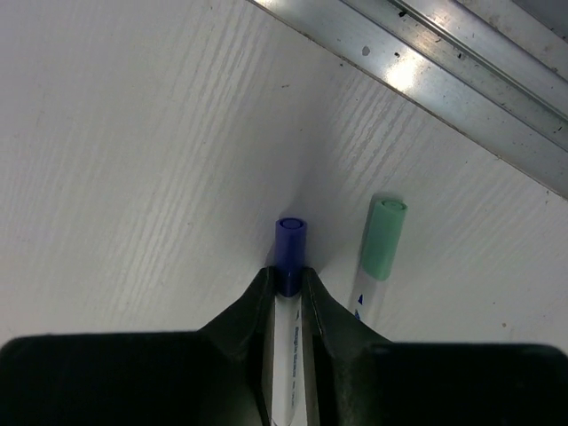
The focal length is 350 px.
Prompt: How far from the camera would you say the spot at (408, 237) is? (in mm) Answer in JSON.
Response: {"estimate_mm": 143}

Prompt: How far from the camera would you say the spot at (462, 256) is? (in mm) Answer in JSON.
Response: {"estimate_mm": 147}

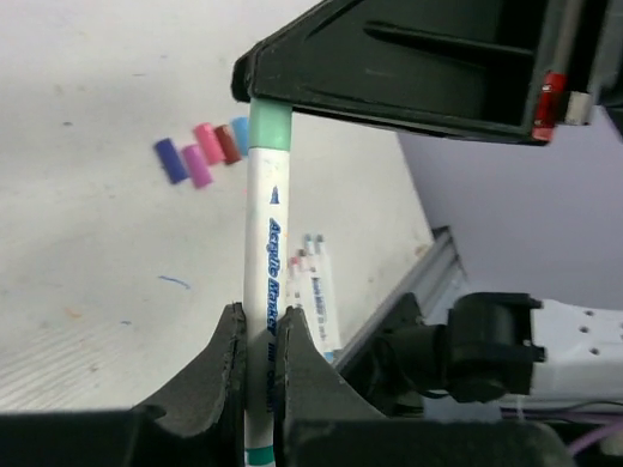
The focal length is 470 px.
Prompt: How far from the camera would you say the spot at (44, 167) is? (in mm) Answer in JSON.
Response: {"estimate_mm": 250}

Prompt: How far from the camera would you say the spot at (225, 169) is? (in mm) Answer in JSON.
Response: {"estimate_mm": 363}

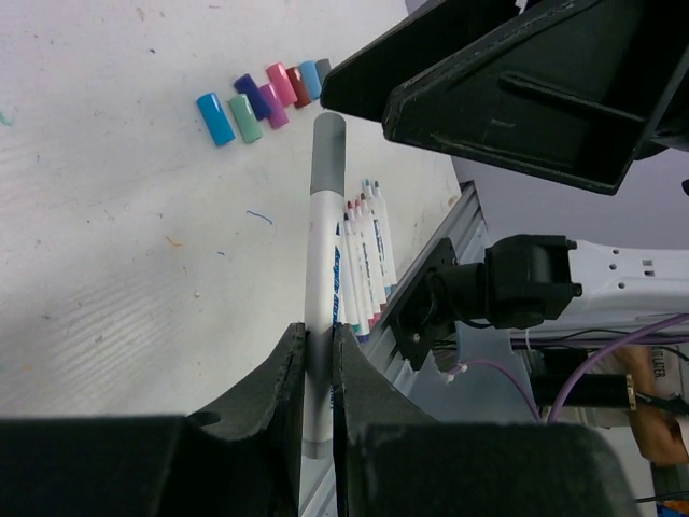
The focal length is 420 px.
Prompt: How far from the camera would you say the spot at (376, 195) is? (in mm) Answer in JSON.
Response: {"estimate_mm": 423}

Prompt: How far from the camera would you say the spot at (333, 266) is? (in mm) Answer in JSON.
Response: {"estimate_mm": 143}

